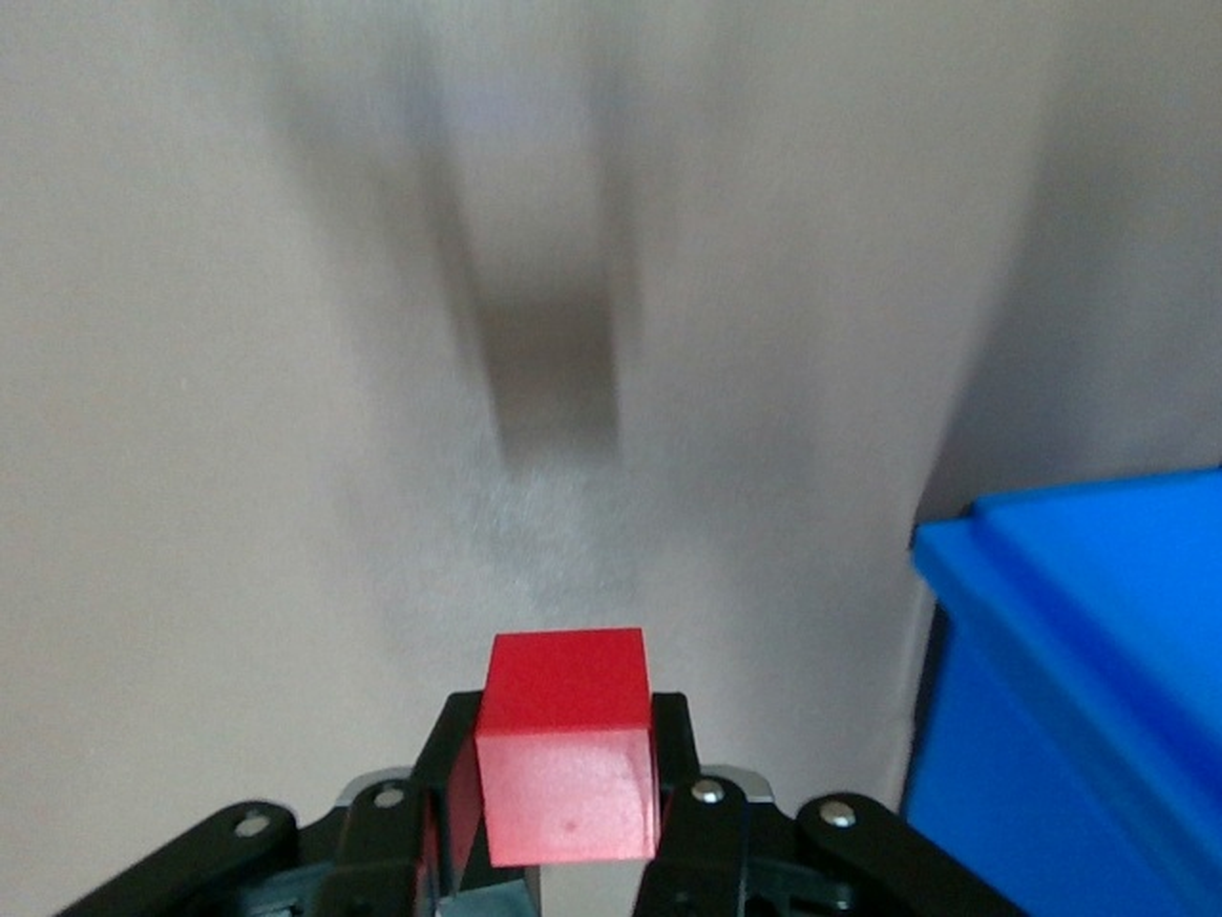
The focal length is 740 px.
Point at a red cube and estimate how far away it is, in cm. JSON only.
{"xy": [566, 711], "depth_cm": 14.9}
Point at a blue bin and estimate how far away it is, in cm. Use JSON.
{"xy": [1066, 772], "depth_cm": 20.1}
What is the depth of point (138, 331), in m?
0.192
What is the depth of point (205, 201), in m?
0.180
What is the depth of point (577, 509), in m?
0.237
